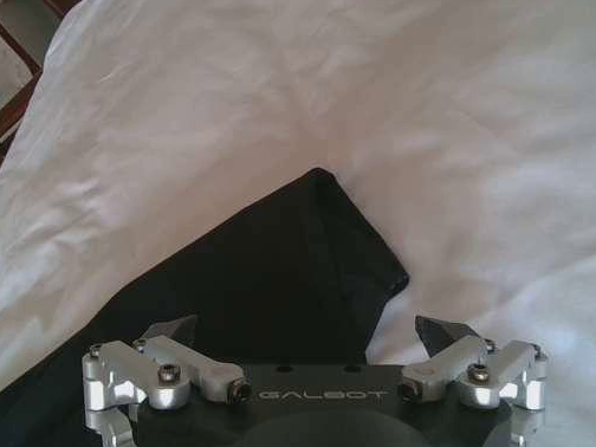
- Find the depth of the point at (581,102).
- 233 millimeters
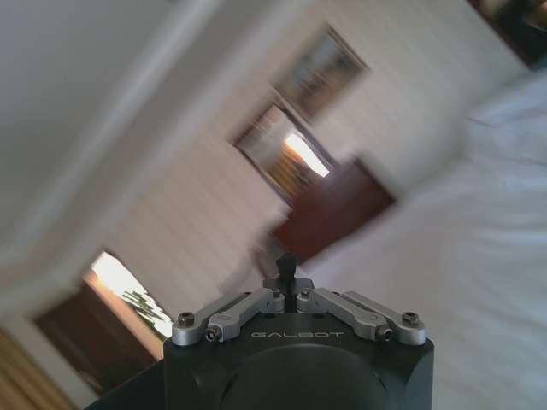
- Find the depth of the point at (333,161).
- 2888 millimeters
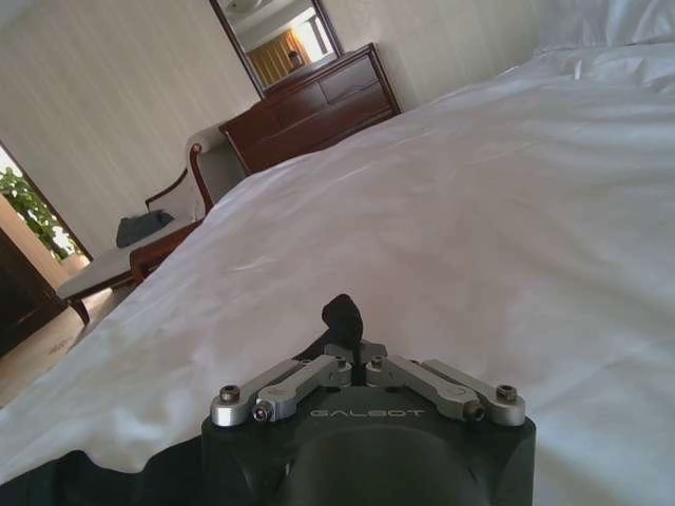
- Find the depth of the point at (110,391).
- 429 millimeters
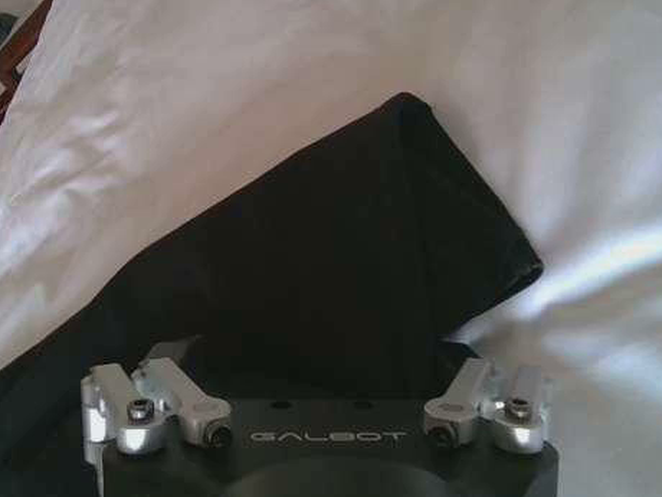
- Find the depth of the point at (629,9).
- 217 millimeters
